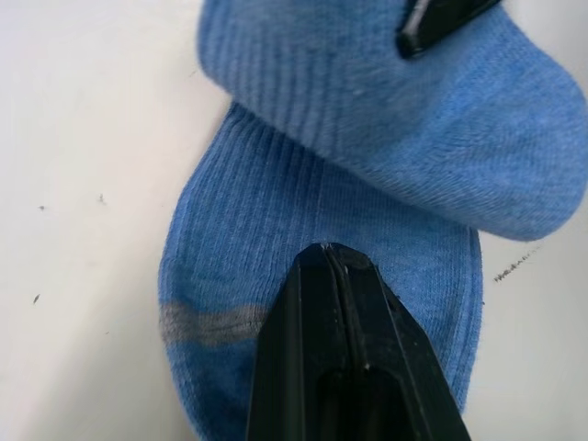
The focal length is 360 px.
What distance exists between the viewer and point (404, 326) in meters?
0.066

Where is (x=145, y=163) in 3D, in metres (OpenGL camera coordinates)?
(-0.046, 0.018, -0.113)

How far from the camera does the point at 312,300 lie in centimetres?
6.6

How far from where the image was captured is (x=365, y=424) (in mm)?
53

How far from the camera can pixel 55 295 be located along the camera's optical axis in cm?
9.5

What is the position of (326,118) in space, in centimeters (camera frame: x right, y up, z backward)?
(0.5, 1.7, -6.0)

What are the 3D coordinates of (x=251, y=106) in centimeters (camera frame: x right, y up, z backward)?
(-0.7, 2.0, -6.3)

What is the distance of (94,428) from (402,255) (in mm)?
86

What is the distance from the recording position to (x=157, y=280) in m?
0.088

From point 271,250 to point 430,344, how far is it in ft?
0.144

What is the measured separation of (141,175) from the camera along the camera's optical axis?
110 mm

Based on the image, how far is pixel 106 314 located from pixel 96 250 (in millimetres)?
19

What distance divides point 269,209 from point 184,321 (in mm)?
35

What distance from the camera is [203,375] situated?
0.259 ft

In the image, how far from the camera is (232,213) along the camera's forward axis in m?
0.095

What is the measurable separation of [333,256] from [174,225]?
4.1cm

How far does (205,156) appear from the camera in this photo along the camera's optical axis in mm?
103

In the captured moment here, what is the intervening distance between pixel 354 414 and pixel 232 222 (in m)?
0.055

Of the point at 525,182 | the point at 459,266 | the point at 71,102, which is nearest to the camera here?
the point at 525,182

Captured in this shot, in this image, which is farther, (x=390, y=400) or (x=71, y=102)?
(x=71, y=102)

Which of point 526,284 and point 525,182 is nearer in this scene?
point 525,182

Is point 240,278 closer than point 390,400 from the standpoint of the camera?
No

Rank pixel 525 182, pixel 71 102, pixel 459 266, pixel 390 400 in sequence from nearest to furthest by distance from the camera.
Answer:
pixel 390 400 < pixel 525 182 < pixel 459 266 < pixel 71 102
